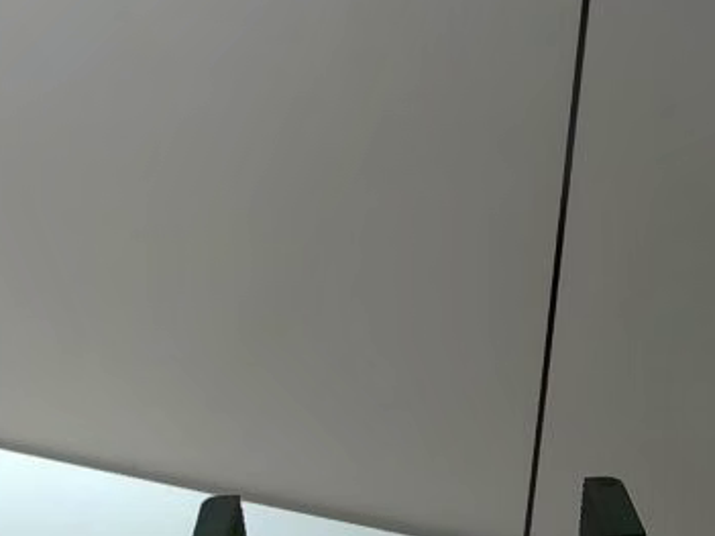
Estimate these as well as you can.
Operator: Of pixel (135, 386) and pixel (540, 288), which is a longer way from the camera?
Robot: pixel (135, 386)
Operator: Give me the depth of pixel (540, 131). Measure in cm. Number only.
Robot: 46.8
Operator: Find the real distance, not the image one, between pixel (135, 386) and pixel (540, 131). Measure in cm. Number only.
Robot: 36.7
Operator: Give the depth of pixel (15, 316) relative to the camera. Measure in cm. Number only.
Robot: 64.8
